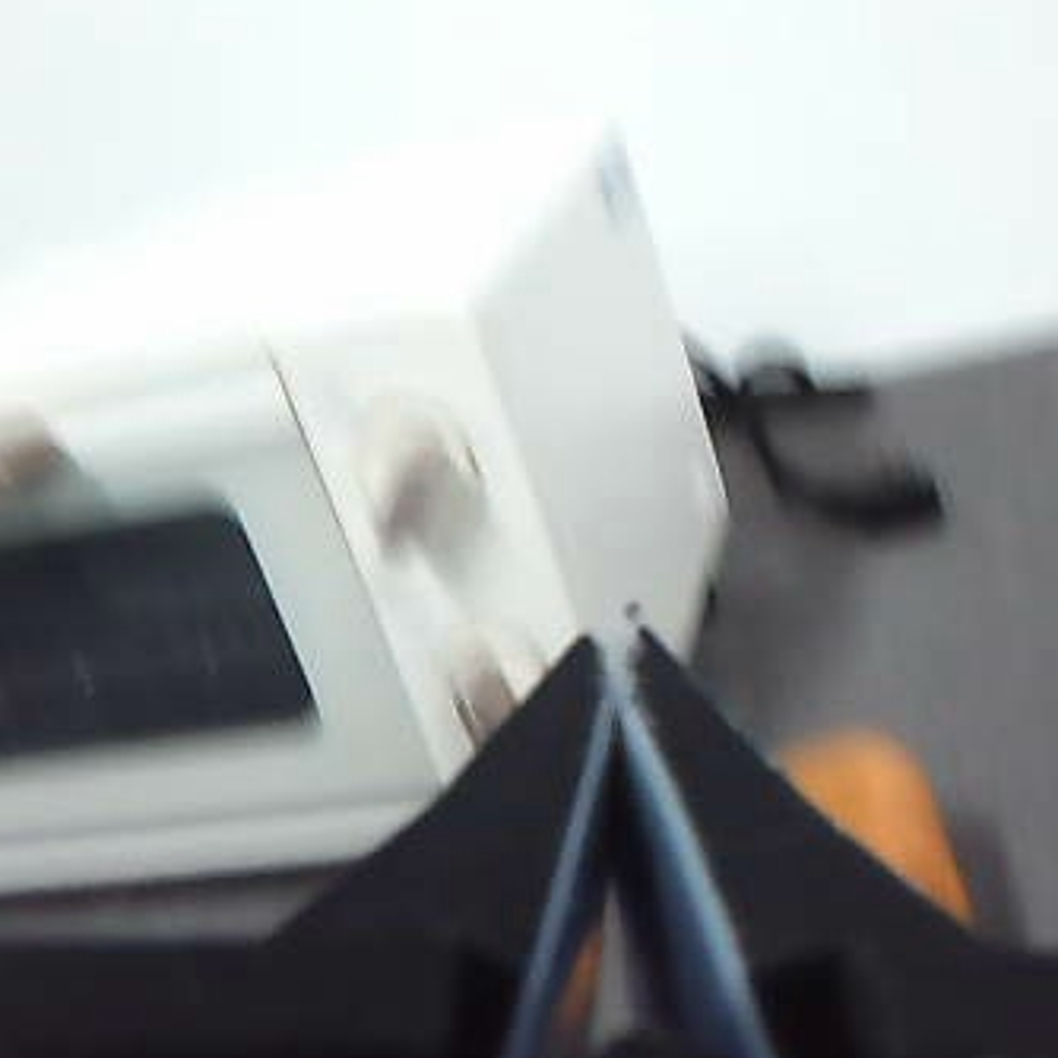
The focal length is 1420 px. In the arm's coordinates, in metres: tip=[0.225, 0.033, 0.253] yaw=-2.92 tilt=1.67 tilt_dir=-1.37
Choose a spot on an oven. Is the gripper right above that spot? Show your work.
Oven: at (194, 590)
Going straight down, the gripper lands: below the image
Gap right in the image ≈ -0.163 m
Gap up in the image ≈ 0.302 m
Image right, in the arm's axes = (cos(yaw), sin(yaw)) = (cos(-2.92), sin(-2.92)) = (-0.976, -0.220)
Image up, in the arm's axes = (-sin(yaw), cos(yaw)) = (0.220, -0.976)
Move = gap right × image right + gap up × image up = -0.163 × (-0.976, -0.220) + 0.302 × (0.220, -0.976) = (0.226, -0.259) m
Goal = tip + move = (0.225, 0.033) + (0.226, -0.259) = (0.451, -0.226) m
Distance to move = √(0.226² + (-0.259)²) = 0.344 m
Lined up (within 0.02 m)? 0.344 ≥ 0.02, so no
